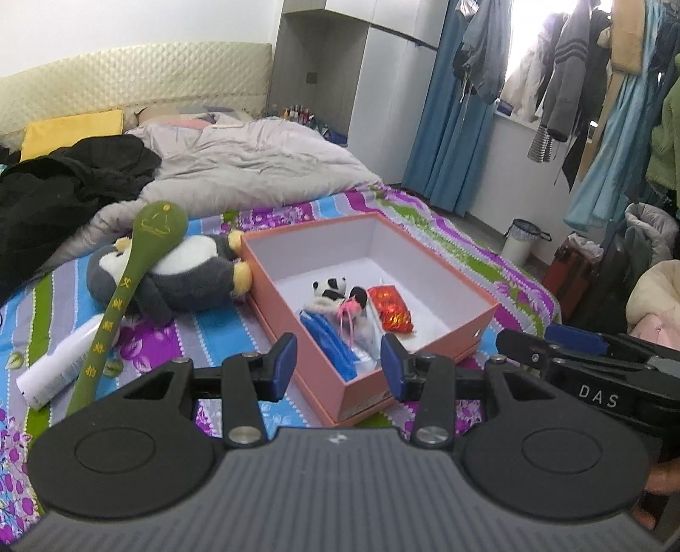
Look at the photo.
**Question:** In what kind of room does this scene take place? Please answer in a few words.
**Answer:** A bedroom

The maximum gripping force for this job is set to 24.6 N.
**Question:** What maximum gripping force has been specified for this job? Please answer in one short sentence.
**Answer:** The maximum gripping force is specified as 24.6 N.

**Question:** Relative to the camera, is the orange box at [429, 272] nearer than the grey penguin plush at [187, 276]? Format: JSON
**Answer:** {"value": false}

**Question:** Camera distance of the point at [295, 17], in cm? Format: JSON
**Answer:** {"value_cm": 166}

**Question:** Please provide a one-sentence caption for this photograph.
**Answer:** A robotic gripper is positioned before a bed that holds an open pink box, a plush toy and a long green object.

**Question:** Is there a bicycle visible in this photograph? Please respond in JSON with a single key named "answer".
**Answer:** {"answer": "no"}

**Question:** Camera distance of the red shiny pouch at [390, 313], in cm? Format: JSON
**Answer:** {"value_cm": 51}

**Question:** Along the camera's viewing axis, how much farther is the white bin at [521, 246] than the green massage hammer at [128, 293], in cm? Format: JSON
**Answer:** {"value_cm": 159}

